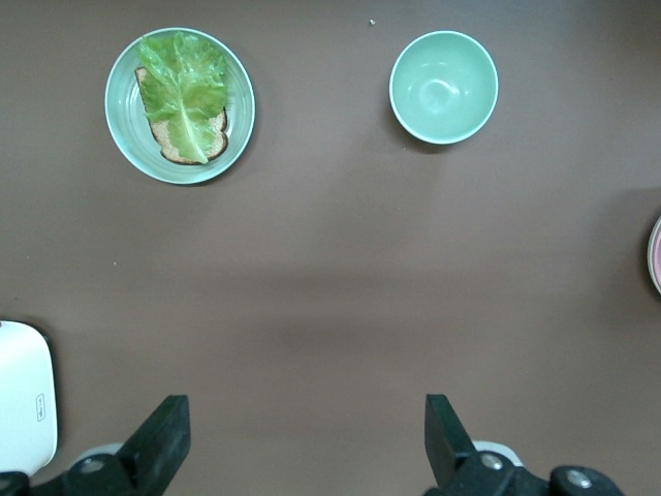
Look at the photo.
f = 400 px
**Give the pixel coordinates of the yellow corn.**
I don't see the yellow corn anywhere in the frame.

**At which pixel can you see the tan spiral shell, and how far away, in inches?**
I can't tell, because I don't see any tan spiral shell.

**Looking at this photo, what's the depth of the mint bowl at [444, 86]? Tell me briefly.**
It's about 20.8 inches away.

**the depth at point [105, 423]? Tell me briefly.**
24.1 inches or so.

